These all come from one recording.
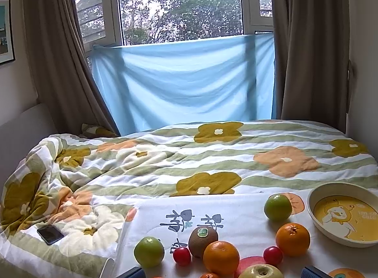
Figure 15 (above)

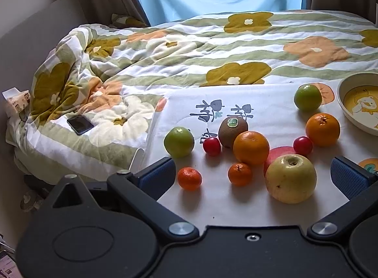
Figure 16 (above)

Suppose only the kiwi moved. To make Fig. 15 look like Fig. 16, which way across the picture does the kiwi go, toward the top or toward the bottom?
Toward the top
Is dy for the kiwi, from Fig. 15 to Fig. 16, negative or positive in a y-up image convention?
Positive
